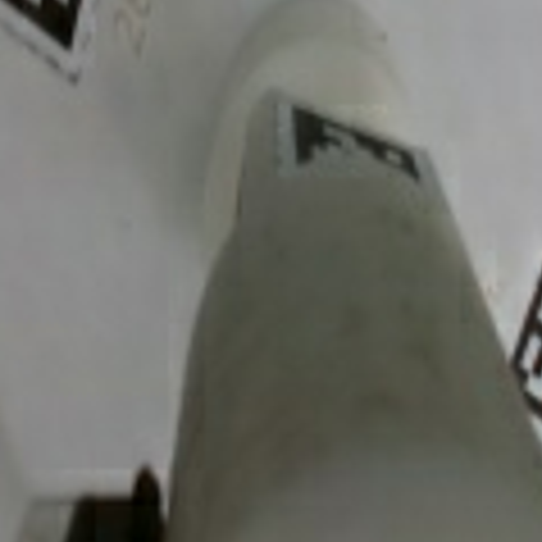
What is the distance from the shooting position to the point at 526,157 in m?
0.157

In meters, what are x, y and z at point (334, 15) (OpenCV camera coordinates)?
(0.013, -0.030, 0.147)

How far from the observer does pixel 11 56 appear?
15.6cm

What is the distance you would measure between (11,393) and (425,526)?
0.132m

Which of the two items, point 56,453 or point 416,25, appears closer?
point 416,25

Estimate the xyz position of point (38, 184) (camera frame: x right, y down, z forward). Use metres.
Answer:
(-0.051, -0.011, 0.162)

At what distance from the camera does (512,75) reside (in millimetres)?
153

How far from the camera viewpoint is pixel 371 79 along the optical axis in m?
0.128

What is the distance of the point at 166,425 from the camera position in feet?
0.571

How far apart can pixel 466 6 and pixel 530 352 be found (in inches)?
1.96

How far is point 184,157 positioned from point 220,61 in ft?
0.049

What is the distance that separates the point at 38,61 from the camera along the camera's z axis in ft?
0.511

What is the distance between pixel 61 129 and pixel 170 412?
0.044m

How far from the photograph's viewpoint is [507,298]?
16.4 centimetres

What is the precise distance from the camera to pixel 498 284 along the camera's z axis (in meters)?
0.164

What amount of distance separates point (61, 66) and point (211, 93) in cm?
3.2

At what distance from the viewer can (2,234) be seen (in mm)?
165

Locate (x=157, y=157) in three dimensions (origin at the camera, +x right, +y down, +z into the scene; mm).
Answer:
(-25, -14, 160)

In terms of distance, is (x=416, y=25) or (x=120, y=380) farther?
(x=120, y=380)
